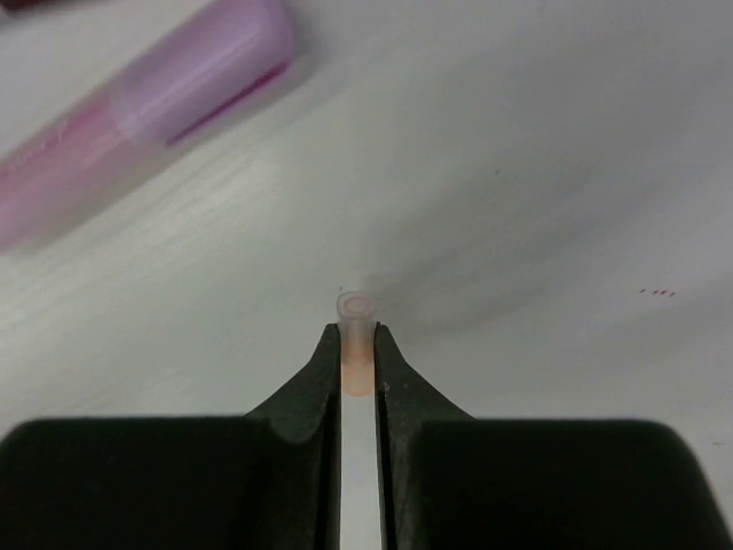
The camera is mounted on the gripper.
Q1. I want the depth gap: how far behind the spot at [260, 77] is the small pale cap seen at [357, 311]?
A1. 4.1 centimetres

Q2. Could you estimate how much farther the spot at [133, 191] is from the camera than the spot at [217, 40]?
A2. 3.2 centimetres

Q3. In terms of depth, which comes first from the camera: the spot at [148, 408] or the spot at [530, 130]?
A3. The spot at [530, 130]

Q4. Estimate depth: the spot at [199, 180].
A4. 13.2 centimetres

